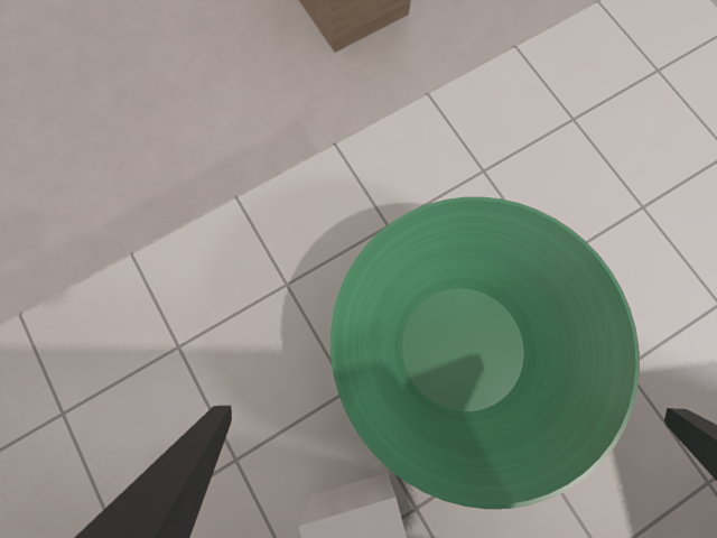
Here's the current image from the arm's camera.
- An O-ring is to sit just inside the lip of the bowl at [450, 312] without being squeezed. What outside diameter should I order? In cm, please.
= 9.5
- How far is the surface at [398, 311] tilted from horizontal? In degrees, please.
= 52
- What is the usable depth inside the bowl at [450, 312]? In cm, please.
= 3.1
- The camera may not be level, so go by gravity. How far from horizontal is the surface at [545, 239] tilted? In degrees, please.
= 52
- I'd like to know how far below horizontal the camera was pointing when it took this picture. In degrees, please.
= 76
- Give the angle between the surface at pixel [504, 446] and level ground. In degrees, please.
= 52
